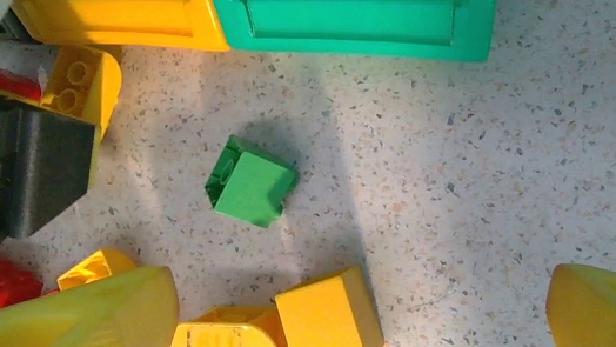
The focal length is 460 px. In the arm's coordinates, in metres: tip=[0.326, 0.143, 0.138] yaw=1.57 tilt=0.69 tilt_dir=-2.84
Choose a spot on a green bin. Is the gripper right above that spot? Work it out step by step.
Green bin: pixel (353, 26)
Going straight down, the gripper lands at: (426, 245)
Error right in the picture ~ -0.023 m
Error up in the picture ~ 0.094 m
Picture right, in the arm's axes = (cos(yaw), sin(yaw)) = (cos(1.57), sin(1.57)) = (0.001, 1.000)
Picture up, in the arm's axes = (-sin(yaw), cos(yaw)) = (-1.000, 0.001)
Move = error right * picture right + error up * picture up = -0.023 * (0.001, 1.000) + 0.094 * (-1.000, 0.001) = (-0.094, -0.023) m
Goal = tip + move = (0.326, 0.143) + (-0.094, -0.023) = (0.232, 0.120) m
Distance to move = sqrt((-0.094)**2 + (-0.023)**2) = 0.097 m
Lined up (within 0.02 m)? 0.097 >= 0.02, so no
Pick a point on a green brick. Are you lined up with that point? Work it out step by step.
Green brick: pixel (250, 182)
Going straight down, the gripper lands at: (426, 245)
Error right in the picture ~ -0.077 m
Error up in the picture ~ 0.029 m
Picture right, in the arm's axes = (cos(yaw), sin(yaw)) = (cos(1.57), sin(1.57)) = (0.001, 1.000)
Picture up, in the arm's axes = (-sin(yaw), cos(yaw)) = (-1.000, 0.001)
Move = error right * picture right + error up * picture up = -0.077 * (0.001, 1.000) + 0.029 * (-1.000, 0.001) = (-0.029, -0.077) m
Goal = tip + move = (0.326, 0.143) + (-0.029, -0.077) = (0.297, 0.066) m
Distance to move = sqrt((-0.029)**2 + (-0.077)**2) = 0.082 m
Lined up (within 0.02 m)? 0.082 >= 0.02, so no
